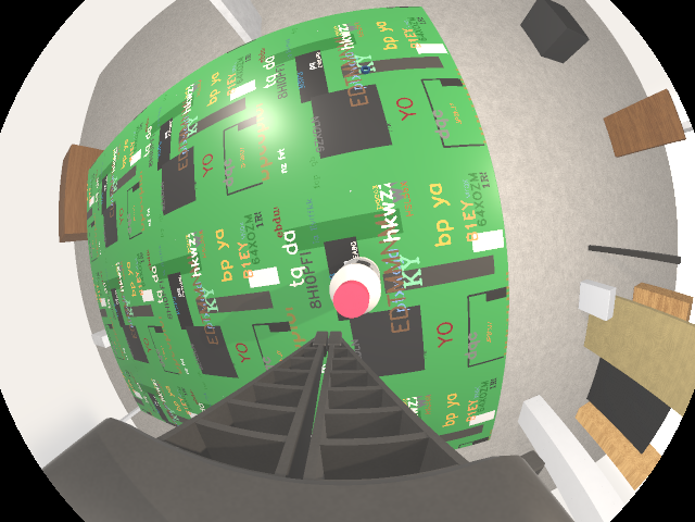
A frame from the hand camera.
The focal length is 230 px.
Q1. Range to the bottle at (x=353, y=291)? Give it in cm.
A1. ~18.7 centimeters

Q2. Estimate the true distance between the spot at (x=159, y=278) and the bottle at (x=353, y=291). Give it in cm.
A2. ~41.6 centimeters

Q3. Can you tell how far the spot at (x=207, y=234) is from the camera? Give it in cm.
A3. ~32.3 centimeters

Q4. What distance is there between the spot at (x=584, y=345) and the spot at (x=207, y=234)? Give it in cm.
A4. ~239.4 centimeters

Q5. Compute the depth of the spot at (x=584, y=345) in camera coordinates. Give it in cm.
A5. ~106.2 centimeters

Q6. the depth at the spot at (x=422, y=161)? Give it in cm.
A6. ~27.1 centimeters

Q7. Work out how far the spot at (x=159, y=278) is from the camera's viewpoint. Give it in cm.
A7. ~35.2 centimeters

